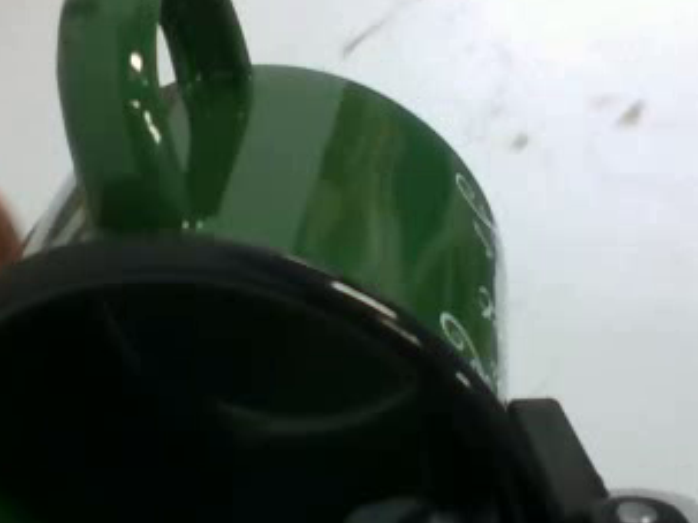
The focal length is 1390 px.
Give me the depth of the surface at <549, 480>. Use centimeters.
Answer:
17 centimeters.
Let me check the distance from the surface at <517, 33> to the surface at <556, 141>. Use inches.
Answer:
2 inches or so.
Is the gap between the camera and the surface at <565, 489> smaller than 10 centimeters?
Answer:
no
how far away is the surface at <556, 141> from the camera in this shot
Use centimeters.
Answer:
52 centimeters, roughly.
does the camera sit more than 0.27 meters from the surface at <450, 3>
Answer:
yes
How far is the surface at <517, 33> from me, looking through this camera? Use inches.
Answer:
Roughly 22 inches from the viewpoint.
